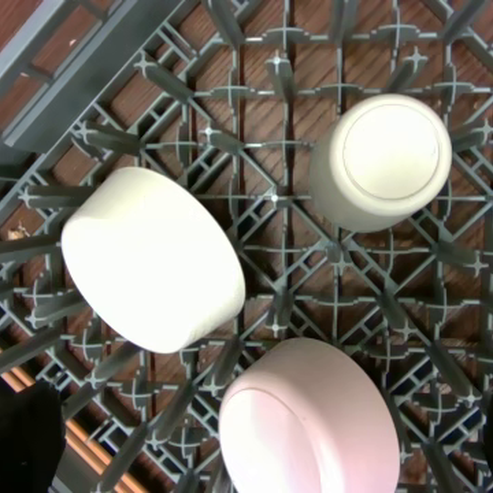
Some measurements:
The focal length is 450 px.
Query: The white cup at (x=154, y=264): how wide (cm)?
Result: roughly 10.2 centimetres
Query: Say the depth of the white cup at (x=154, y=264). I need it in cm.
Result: roughly 23.4 centimetres
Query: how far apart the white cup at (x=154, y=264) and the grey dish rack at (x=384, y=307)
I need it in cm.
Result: roughly 16.7 centimetres
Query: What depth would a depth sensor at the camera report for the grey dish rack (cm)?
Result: roughly 31.6 centimetres
